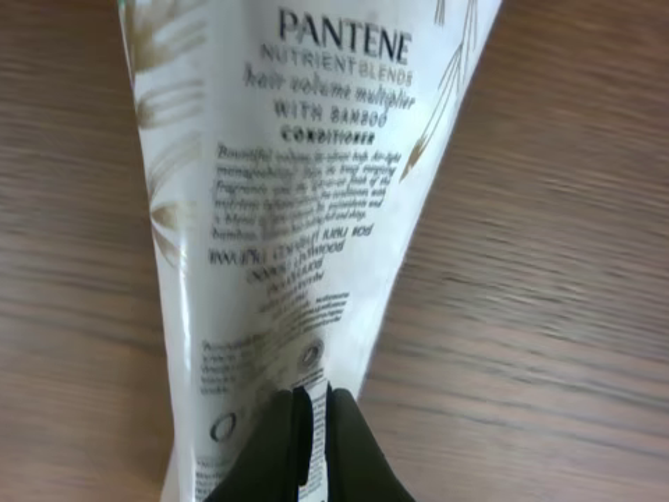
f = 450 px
please estimate depth for the spot at x=545, y=193
Give it in m.
Answer: Approximately 0.113m
please estimate depth for the spot at x=646, y=456
Give it in m.
Answer: Approximately 0.157m
please estimate depth for the spot at x=356, y=452
Give it in m.
Answer: Approximately 0.067m
please estimate depth for the spot at x=474, y=128
Give it in m.
Answer: Approximately 0.105m
please estimate depth for the spot at x=462, y=456
Give it in m.
Answer: Approximately 0.156m
